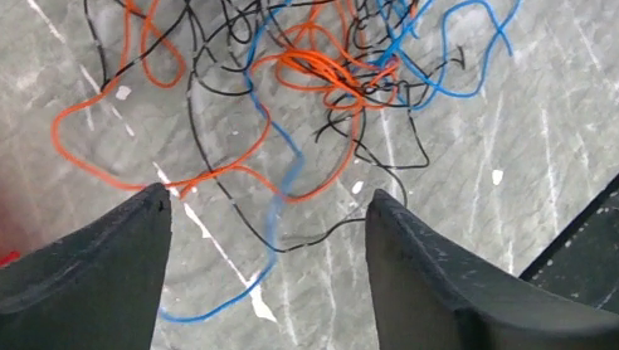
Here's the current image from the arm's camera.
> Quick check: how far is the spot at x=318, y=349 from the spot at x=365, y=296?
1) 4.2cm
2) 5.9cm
1
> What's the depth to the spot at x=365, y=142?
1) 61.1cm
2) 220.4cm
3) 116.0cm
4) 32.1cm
4
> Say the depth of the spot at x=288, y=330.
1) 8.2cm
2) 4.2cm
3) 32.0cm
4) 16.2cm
3
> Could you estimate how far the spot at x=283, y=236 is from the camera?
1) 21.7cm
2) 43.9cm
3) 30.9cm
3
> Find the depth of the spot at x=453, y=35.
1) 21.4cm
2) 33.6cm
2
